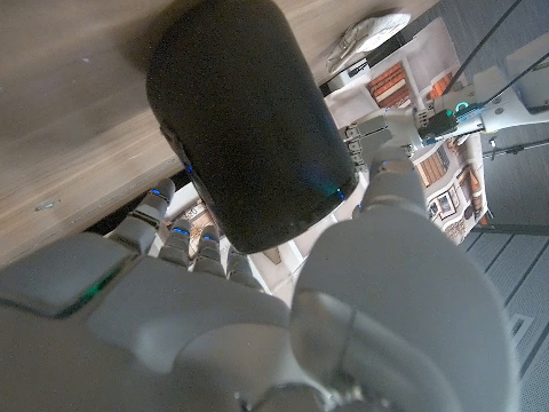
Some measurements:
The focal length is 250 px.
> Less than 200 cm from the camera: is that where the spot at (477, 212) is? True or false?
True
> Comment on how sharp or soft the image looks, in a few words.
Somewhat soft and hazy
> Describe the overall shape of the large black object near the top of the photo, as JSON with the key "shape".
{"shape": "roughly cylindrical with rounded edges"}
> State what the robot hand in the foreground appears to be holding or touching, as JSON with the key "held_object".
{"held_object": "a large, smooth black object with rounded edges"}
